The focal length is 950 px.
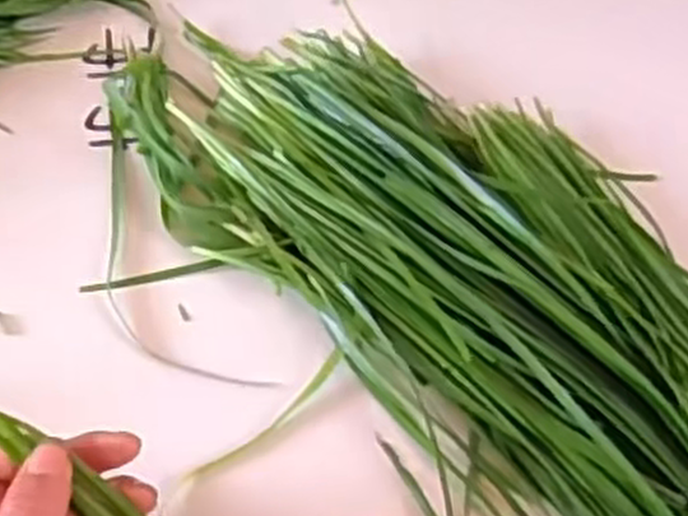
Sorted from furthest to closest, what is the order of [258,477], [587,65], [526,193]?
[587,65], [526,193], [258,477]

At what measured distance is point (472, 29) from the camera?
579 millimetres

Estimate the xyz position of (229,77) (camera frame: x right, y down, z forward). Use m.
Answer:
(-0.059, -0.095, 0.497)

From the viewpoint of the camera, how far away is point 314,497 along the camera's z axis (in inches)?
15.31

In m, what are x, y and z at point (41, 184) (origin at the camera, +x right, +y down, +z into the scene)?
(-0.154, -0.038, 0.487)

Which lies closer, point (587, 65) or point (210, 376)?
point (210, 376)

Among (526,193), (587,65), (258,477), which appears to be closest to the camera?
(258,477)

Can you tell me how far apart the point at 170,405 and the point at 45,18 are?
0.278 metres

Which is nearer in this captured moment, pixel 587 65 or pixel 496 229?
pixel 496 229

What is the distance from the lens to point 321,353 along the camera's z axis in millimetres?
420

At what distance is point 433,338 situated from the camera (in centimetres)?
41.2

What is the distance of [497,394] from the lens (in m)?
0.401

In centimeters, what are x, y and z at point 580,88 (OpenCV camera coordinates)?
(13.9, -10.0, 55.7)

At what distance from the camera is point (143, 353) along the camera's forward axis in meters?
0.423

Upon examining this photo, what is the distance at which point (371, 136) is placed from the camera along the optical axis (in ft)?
1.509

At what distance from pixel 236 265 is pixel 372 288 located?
70 mm

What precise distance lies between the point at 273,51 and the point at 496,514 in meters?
0.264

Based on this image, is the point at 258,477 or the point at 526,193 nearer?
the point at 258,477

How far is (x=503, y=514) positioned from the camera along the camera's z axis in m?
0.386

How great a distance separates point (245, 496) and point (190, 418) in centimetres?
4.1

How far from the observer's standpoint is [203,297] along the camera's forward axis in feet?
1.457

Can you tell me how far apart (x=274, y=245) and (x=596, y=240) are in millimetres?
148

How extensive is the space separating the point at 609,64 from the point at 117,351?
0.332 meters
